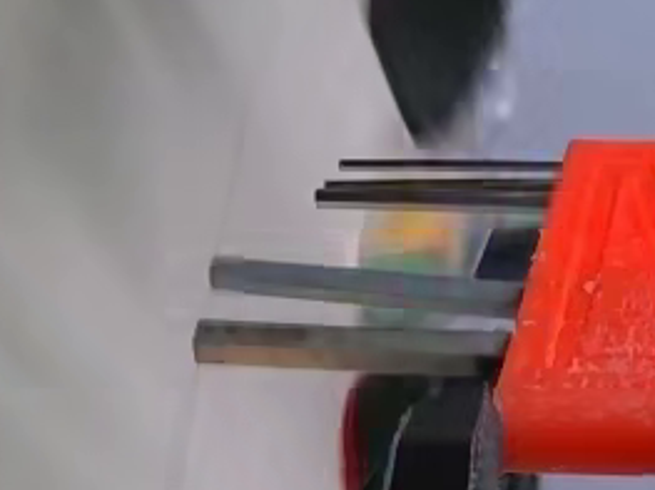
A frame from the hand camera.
Give the 3D distance separating point <544, 453> and point <653, 207>. In cm, please. Reply in plain English. Answer: distance from point <544, 453> to point <653, 207> is roughly 4.3 cm
Give the 3D distance separating point <653, 187> and point <586, 381>. In cm, please. Reply in plain English. Answer: distance from point <653, 187> to point <586, 381> is roughly 4.2 cm
Give the 3D distance separating point <616, 274> and point <581, 297>. In cm, please. Reply in plain English. Answer: distance from point <616, 274> to point <581, 297> is roughly 0.6 cm
Is point <554, 391> farther from the camera than point <653, 187>, or is it the other way around? Reply in plain English. Answer: In this photo, of point <554, 391> and point <653, 187>, the more distant one is point <653, 187>.
How far into the scene is point <616, 274>, counting from the camera? In cm, please. Reply in plain English. Answer: The camera is separated from point <616, 274> by 11.4 cm.
Point <544, 453> closer than 20 cm to the lens? (Y/N) Answer: Y
